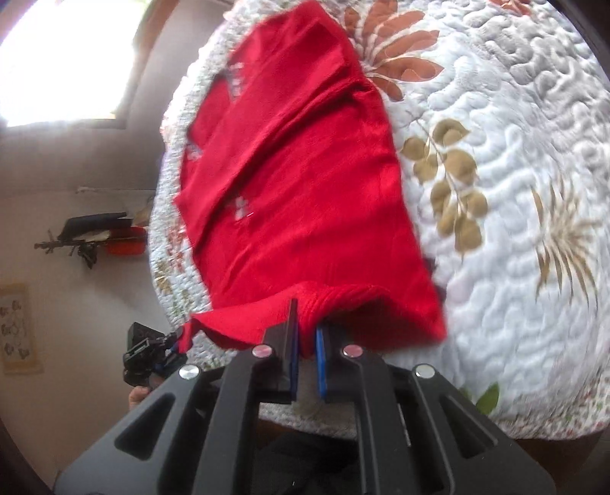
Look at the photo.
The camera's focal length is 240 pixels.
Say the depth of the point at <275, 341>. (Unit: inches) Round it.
3 inches.

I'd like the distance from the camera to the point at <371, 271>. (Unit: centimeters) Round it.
About 19 centimeters from the camera.

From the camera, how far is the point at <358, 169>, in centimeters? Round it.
About 18 centimeters from the camera.

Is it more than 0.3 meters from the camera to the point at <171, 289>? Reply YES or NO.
YES.

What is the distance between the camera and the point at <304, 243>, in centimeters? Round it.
That's 24 centimeters.

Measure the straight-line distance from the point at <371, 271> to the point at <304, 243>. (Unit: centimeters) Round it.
Just about 8 centimeters.

